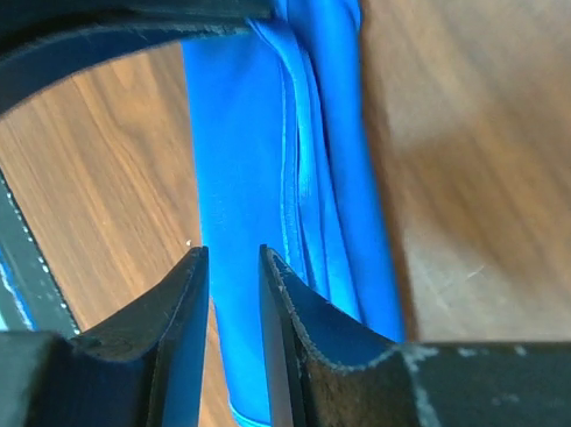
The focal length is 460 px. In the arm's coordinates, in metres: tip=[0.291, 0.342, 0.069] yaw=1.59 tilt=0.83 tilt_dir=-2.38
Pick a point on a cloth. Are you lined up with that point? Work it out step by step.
Cloth: at (286, 180)
Where the gripper would land if lowered vertically: (294, 221)
Gap right in the picture ≈ -0.006 m
Gap up in the picture ≈ 0.015 m
Picture right, in the arm's axes = (cos(yaw), sin(yaw)) = (cos(1.59), sin(1.59)) = (-0.019, 1.000)
Picture up, in the arm's axes = (-sin(yaw), cos(yaw)) = (-1.000, -0.019)
Move = gap right * picture right + gap up * picture up = -0.006 * (-0.019, 1.000) + 0.015 * (-1.000, -0.019) = (-0.015, -0.006) m
Target = tip + move = (0.291, 0.342) + (-0.015, -0.006) = (0.276, 0.336) m
Distance to move = sqrt((-0.015)^2 + (-0.006)^2) = 0.016 m
Lined up (within 0.02 m)? 0.016 < 0.02, so yes
